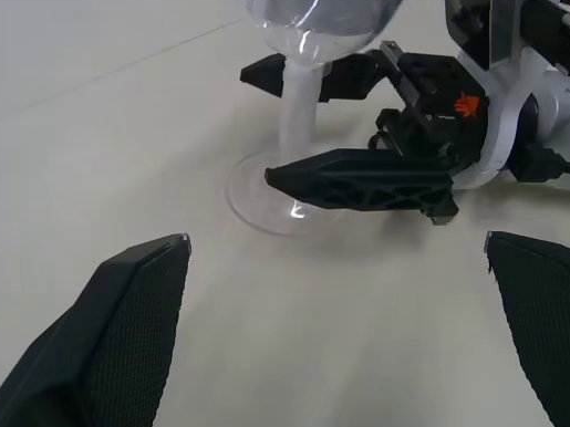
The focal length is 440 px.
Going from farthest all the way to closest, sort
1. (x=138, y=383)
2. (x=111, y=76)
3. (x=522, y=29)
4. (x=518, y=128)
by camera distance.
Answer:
(x=111, y=76) > (x=518, y=128) > (x=522, y=29) > (x=138, y=383)

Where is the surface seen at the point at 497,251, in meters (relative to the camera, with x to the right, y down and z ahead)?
(0.048, 0.009, 0.098)

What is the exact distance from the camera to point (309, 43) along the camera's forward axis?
0.163 metres

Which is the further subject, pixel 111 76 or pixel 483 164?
pixel 111 76

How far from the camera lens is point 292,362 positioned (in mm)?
179

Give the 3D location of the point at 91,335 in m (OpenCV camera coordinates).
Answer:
(-0.027, 0.017, 0.062)

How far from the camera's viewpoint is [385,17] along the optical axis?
0.155m

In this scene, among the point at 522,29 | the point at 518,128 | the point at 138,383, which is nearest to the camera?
the point at 138,383

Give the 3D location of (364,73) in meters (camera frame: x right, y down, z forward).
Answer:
(0.043, -0.075, 0.233)

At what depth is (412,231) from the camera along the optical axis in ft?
0.794

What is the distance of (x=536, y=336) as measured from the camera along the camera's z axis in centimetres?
8.0

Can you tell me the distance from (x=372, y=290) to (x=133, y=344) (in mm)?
155

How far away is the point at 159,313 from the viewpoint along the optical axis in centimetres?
8.3

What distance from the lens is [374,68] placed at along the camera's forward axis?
0.233 metres

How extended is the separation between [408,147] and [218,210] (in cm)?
10.3

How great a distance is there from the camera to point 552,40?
15.2 cm

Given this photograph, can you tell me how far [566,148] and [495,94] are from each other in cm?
7.1

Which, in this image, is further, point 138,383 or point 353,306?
point 353,306

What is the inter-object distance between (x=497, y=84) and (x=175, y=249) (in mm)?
170

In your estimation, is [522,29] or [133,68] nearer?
[522,29]

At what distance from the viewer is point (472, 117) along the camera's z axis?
19.7 cm

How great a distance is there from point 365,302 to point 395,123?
0.087 meters

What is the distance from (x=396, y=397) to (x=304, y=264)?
7.4cm
